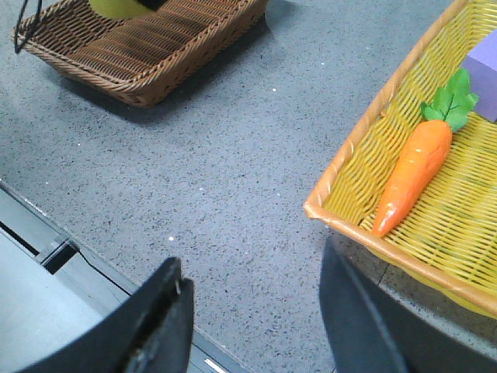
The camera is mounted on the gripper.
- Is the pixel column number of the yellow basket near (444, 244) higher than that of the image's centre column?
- yes
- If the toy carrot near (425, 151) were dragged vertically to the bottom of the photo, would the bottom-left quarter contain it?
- no
